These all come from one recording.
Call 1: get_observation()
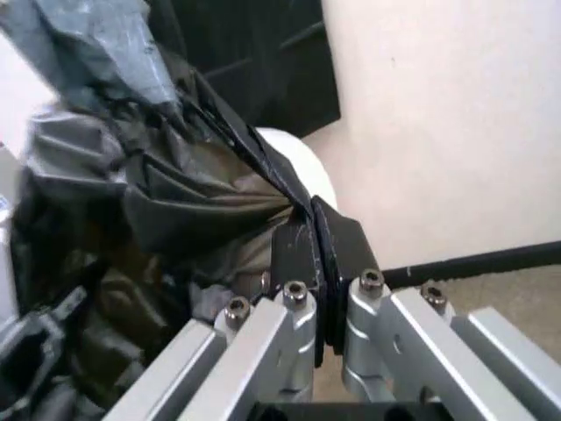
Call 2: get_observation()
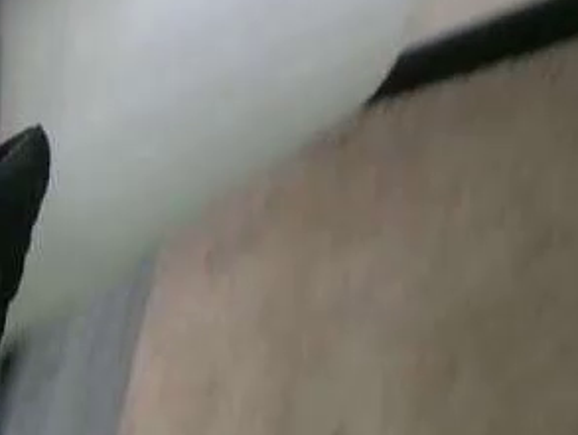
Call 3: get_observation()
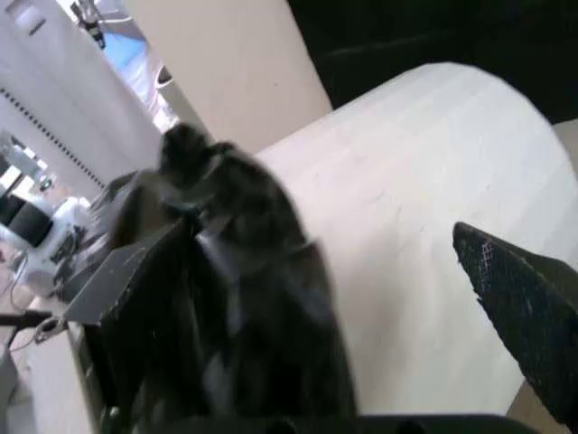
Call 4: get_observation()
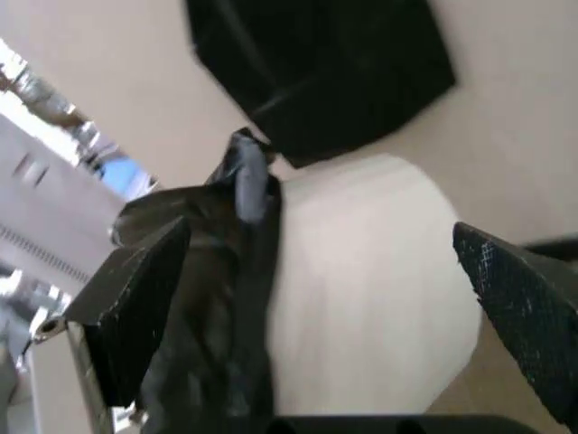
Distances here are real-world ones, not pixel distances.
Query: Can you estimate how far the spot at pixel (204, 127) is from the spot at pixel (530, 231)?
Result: about 0.644 metres
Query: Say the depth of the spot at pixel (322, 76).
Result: about 0.403 metres
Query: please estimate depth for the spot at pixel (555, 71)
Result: about 0.348 metres
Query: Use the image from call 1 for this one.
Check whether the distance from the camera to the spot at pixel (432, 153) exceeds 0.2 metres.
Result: yes
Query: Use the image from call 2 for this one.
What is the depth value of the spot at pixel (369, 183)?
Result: about 0.774 metres
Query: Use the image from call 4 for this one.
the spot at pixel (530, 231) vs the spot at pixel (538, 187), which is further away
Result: the spot at pixel (530, 231)
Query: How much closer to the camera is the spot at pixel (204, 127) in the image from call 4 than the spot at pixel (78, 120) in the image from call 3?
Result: 0.479 metres
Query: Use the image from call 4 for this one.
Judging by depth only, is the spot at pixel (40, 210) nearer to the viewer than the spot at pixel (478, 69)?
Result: no
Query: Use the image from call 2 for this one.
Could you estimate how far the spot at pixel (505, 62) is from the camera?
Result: about 0.705 metres
